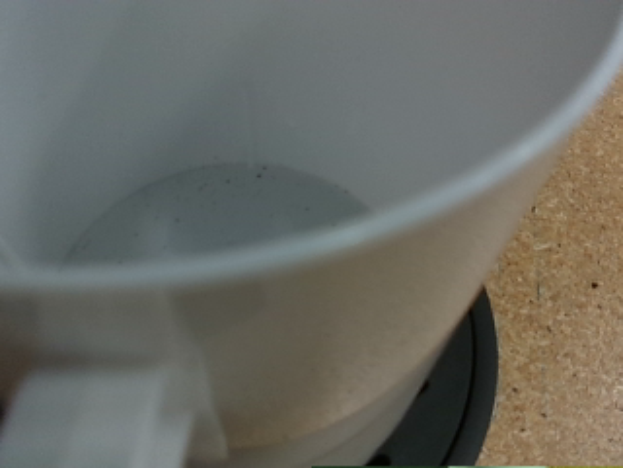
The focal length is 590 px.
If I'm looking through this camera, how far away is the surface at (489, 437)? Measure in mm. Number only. 147
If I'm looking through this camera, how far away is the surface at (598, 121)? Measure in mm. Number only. 221
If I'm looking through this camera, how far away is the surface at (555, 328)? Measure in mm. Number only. 166
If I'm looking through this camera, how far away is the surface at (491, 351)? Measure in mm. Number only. 128
